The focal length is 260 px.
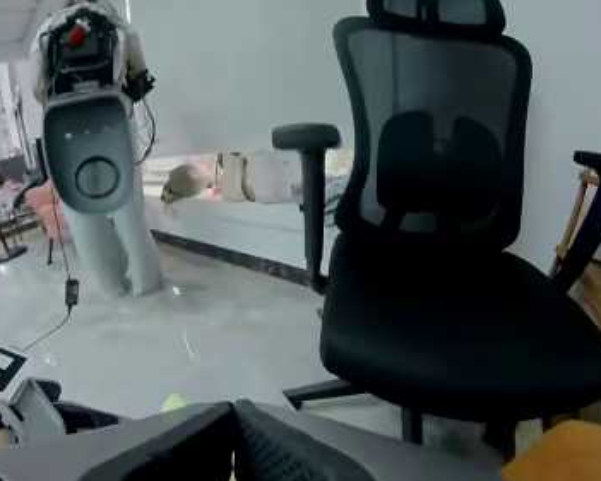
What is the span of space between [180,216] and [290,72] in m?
1.122

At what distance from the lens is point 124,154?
31.66 inches

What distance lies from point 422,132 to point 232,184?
1.014 meters

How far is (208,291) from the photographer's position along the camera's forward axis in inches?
50.56

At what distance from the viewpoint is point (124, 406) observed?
60.1 centimetres

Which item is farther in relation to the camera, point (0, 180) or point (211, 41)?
point (0, 180)

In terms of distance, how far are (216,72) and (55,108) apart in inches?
38.91

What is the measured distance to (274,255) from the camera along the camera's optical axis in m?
1.382

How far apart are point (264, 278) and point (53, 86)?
52.74 inches

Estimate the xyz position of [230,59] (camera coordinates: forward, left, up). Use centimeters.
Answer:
(132.0, 34.7, 105.3)

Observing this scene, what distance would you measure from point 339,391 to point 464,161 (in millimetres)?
679

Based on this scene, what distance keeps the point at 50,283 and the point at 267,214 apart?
159.9 centimetres

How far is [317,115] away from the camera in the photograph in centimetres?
125.2

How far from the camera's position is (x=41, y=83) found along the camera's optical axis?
0.606 meters

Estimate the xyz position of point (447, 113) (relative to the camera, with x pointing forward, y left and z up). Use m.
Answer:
(0.633, -0.386, 0.326)

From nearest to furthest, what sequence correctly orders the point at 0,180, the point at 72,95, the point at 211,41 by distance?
the point at 72,95
the point at 211,41
the point at 0,180

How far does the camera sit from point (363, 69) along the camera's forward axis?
2.140 feet

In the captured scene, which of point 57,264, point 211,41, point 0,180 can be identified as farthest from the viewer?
point 0,180

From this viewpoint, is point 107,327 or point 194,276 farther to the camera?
point 194,276

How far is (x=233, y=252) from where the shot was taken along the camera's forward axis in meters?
1.530

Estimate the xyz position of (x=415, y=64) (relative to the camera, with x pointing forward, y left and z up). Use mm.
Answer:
(634, -319, 465)

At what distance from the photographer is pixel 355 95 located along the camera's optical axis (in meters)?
0.662

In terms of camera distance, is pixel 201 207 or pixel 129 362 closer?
pixel 129 362
